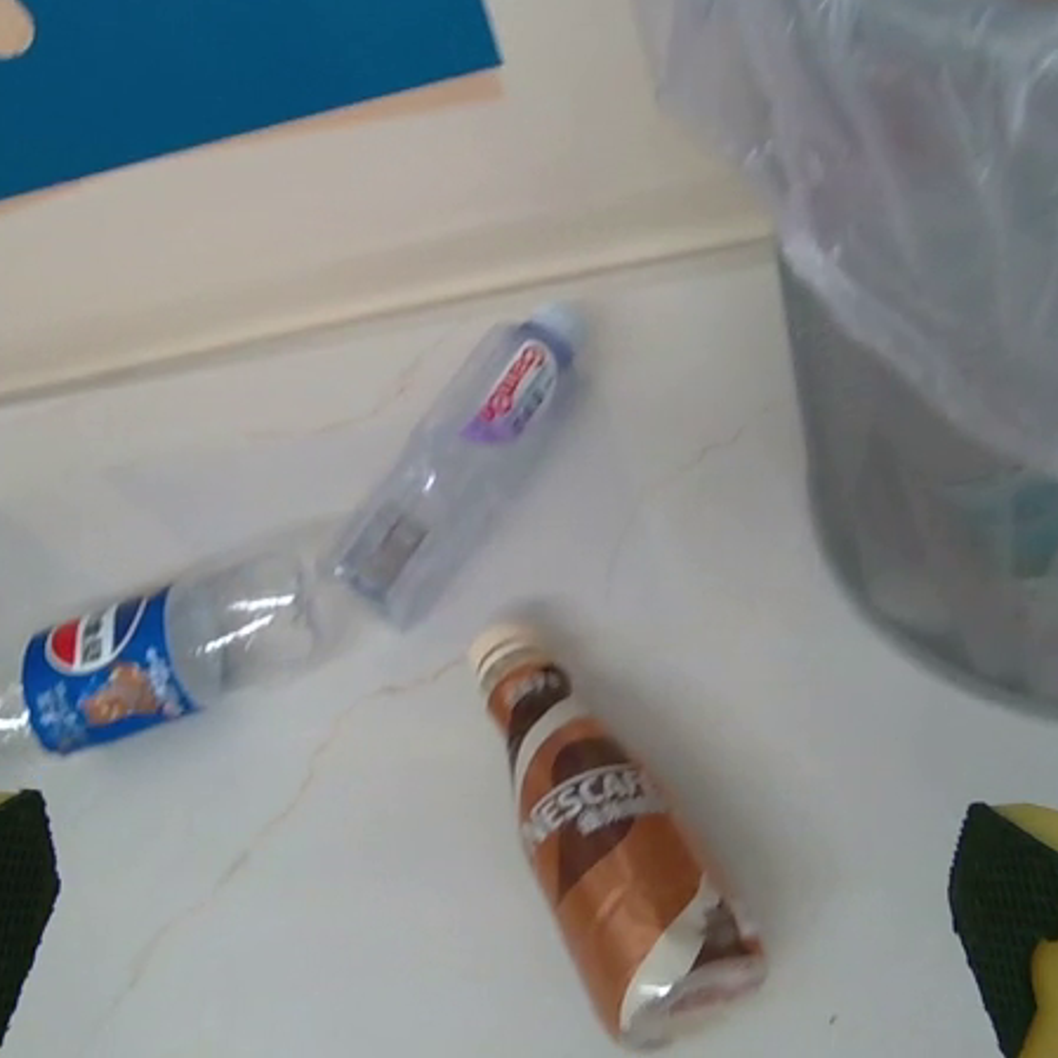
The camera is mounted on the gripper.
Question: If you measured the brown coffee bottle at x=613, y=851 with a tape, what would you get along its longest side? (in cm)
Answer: 15.4 centimetres

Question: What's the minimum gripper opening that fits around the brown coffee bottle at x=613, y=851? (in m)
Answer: 0.052 metres

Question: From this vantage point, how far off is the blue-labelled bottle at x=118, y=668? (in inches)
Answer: 16.3 inches

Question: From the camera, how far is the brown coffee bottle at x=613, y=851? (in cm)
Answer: 30.2 centimetres

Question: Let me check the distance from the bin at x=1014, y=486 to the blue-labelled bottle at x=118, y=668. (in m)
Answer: 0.358 metres

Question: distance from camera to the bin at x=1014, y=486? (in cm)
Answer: 23.9 centimetres

